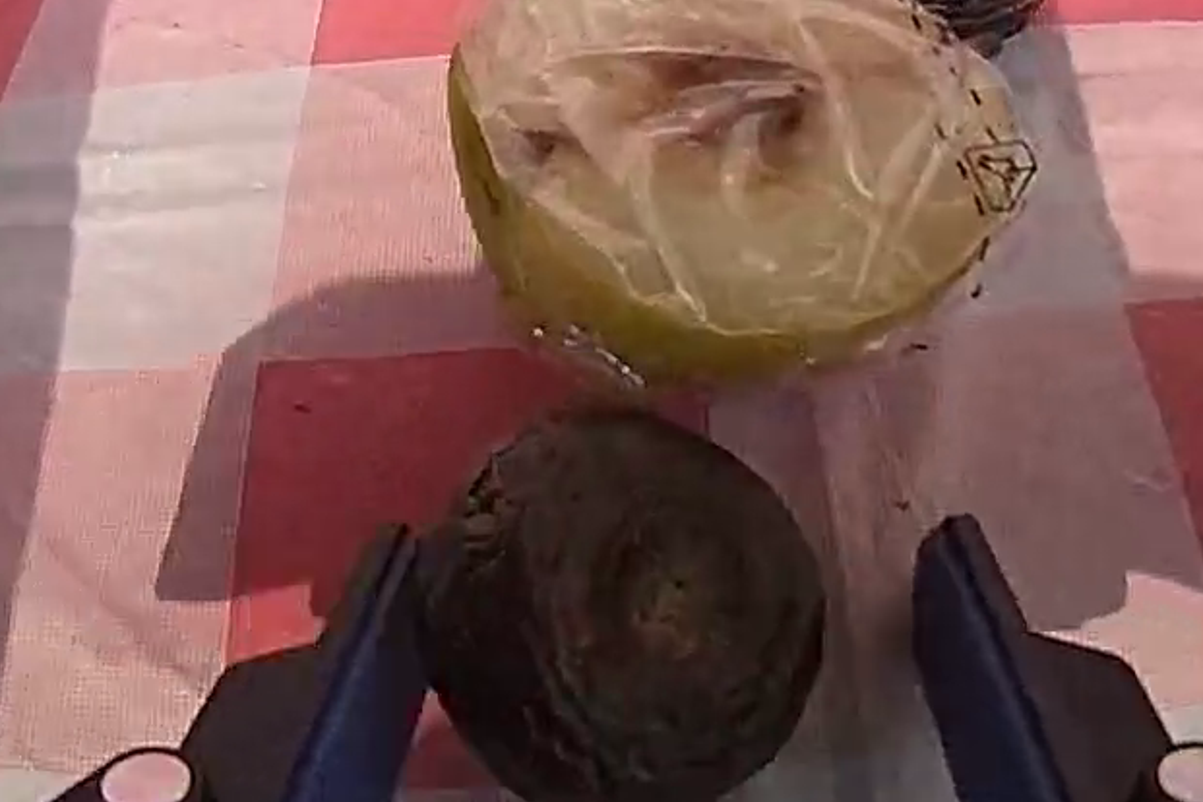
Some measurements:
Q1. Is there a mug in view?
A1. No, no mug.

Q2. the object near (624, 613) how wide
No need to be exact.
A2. I'd estimate 0.04 m.

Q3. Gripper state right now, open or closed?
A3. Open.

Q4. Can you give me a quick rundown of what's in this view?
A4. A dark, roundish, rough-skinned item sits near the bottom on a red, pink and white checked cloth. Behind it is a cut yellow-green piece of produce covered in clear plastic film, and part of another dark item shows at the top edge.

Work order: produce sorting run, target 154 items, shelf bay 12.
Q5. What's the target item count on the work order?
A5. The target is 154 items.

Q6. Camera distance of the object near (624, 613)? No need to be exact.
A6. Its depth is about 0.10 m.

